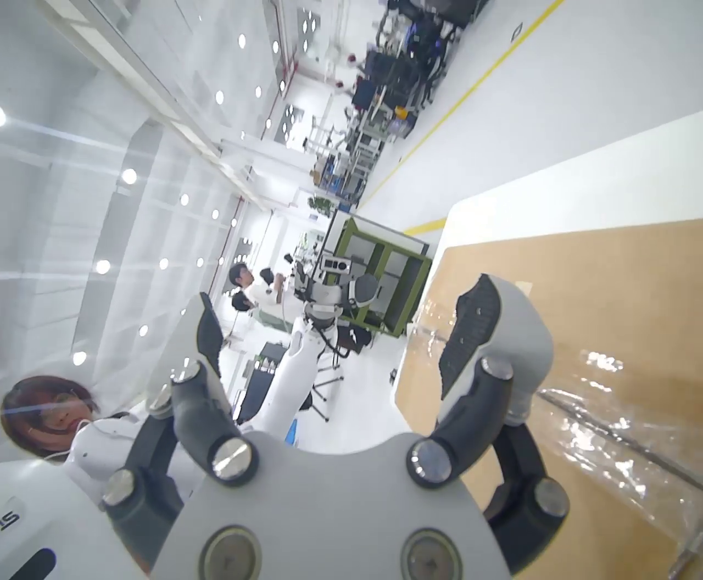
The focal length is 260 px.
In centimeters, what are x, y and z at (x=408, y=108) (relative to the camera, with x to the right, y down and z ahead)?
(106.0, -271.2, 395.6)

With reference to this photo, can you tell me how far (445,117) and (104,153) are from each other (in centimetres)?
425.7

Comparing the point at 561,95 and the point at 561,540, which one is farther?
the point at 561,95

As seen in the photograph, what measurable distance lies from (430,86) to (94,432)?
4.73 metres

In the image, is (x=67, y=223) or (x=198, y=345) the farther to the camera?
(x=67, y=223)

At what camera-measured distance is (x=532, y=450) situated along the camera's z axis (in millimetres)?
70

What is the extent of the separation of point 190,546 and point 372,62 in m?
4.76

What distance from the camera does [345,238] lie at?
1.81 m

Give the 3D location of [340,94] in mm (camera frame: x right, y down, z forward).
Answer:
(-12, -4207, 5689)

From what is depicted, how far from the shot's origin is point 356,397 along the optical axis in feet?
8.81

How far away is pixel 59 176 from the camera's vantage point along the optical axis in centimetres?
282.1

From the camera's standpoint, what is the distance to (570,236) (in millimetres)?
185

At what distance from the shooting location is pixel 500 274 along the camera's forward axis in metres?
0.24

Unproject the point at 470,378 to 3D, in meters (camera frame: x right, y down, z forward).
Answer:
(0.035, 0.026, 0.070)

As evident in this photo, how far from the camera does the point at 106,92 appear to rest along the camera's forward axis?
291.0cm

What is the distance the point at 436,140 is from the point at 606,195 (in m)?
3.11

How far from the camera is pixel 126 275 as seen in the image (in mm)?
4208

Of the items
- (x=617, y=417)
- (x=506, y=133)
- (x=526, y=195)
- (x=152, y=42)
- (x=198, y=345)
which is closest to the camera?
(x=198, y=345)

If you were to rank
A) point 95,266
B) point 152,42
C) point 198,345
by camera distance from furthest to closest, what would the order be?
point 95,266
point 152,42
point 198,345

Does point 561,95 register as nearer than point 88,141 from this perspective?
Yes

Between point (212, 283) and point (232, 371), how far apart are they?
2.21 m

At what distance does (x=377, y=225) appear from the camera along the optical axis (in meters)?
1.92

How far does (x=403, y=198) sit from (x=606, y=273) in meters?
3.47
